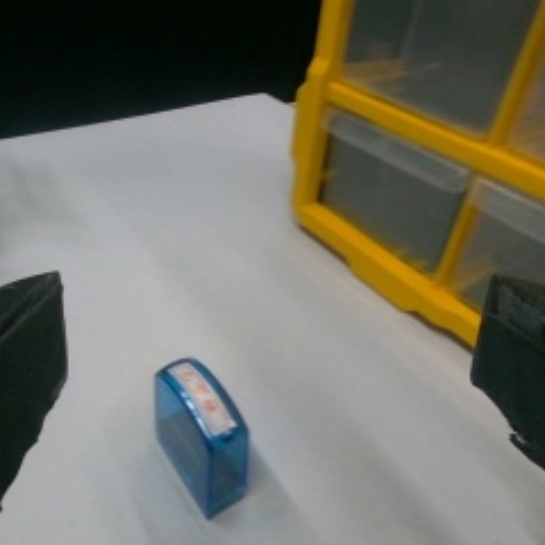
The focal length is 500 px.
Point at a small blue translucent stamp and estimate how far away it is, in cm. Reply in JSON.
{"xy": [200, 428], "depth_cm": 19.3}
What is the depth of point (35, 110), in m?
0.545
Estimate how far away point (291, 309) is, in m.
0.330
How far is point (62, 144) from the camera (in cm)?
52.5
